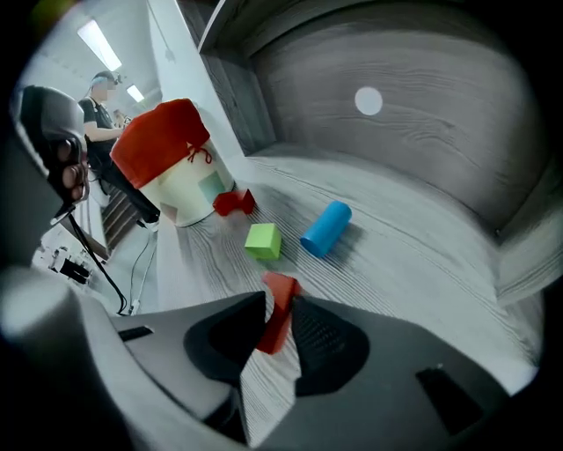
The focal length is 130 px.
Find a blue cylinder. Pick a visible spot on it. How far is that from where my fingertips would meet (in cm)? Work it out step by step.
Where the fingertips would meet: at (272, 286), depth ≈ 10.7 cm
Blue cylinder: at (323, 233), depth ≈ 12.5 cm
Ahead = object depth − fingertip depth = 12.5 − 10.7 = 1.8 cm
Right of the fingertips ≈ 4.8 cm
Down from the fingertips ≈ -4.4 cm
Straight-line distance = √(ahead² + right² + down²) = √(1.8² + 4.8² + (-4.4)²) = 6.8 cm
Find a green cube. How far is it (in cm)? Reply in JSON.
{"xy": [262, 245], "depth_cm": 13.1}
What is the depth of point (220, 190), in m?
0.24
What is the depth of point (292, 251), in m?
0.15
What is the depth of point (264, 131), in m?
0.38
